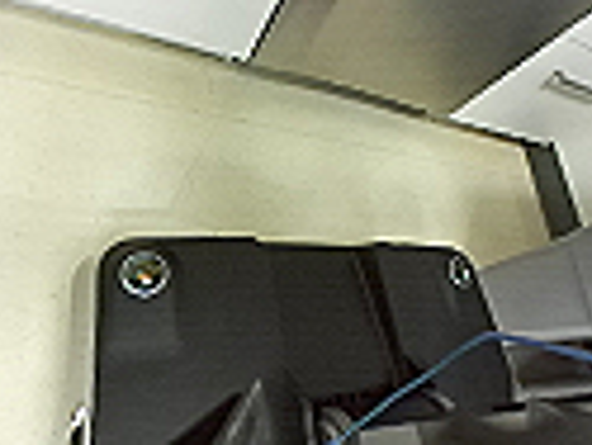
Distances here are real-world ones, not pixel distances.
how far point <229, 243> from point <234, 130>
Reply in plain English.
Point <234, 130> lies at a distance from point <229, 243> of about 19.3 in.

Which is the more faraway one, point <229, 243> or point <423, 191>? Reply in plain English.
Between point <423, 191> and point <229, 243>, the one that lies farther from the camera is point <423, 191>.

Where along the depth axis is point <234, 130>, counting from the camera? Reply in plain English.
The camera sees point <234, 130> at a depth of 40.3 in.

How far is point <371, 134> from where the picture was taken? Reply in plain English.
Point <371, 134> lies at roughly 48.5 in from the camera.

